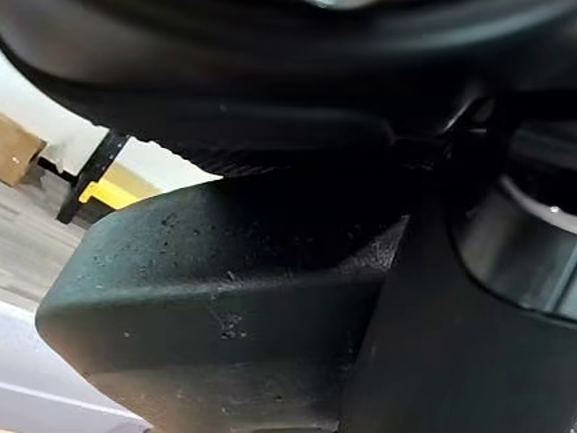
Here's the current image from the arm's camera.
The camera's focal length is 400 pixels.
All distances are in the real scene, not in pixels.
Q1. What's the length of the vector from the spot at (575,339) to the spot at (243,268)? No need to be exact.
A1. 6 centimeters

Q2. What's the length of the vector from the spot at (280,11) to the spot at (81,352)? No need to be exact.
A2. 10 centimeters

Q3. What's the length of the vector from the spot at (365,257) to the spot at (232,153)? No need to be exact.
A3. 3 centimeters

